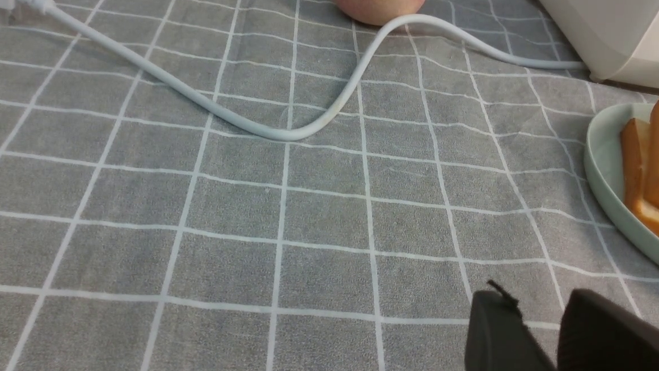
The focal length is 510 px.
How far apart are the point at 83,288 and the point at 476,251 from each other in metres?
0.182

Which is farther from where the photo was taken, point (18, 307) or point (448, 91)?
point (448, 91)

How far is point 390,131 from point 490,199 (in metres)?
0.074

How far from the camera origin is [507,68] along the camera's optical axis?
417mm

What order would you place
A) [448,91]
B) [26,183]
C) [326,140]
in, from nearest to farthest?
[26,183] < [326,140] < [448,91]

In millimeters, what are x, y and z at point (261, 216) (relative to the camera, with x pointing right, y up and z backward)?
(-32, -15, -244)

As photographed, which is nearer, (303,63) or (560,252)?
(560,252)

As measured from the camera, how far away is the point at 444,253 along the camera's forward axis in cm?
25.6

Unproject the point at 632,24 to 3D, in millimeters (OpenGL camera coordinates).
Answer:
(231, 122, -391)

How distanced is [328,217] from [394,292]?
0.050m

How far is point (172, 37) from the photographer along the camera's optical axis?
0.333 m

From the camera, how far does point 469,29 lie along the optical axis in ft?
1.474

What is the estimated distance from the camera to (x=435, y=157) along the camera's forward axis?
0.312 m

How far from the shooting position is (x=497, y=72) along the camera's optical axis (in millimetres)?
409

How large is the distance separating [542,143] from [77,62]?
291mm

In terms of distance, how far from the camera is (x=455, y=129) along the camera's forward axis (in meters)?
0.338

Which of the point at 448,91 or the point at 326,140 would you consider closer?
the point at 326,140

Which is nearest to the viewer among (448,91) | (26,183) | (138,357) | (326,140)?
(138,357)

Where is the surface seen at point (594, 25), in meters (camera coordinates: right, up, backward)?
(0.222, 0.135, -0.432)

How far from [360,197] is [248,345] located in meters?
0.104

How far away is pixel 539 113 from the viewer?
1.234 ft

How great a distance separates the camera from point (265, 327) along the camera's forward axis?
0.203 metres

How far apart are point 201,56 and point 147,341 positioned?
0.195m
